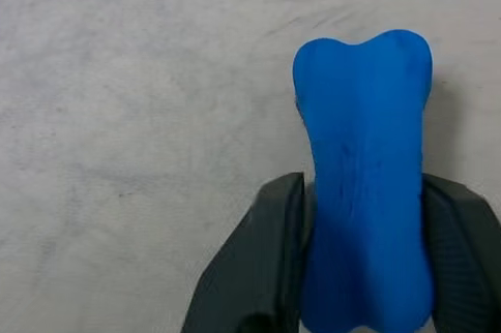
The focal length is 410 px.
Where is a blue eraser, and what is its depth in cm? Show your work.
Location: (362, 93)
Edges: (361, 43), (370, 327)
Size in the image = sqrt((370 - 361)^2 + (327 - 43)^2) = 284 px
Physical size: about 6.5 cm
Distance = focal length * physical size / size in the image = 410 * 6.5 / 284 = 9.4 cm
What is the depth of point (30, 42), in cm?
12.5
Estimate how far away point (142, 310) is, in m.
0.10
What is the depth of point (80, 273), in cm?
10.5
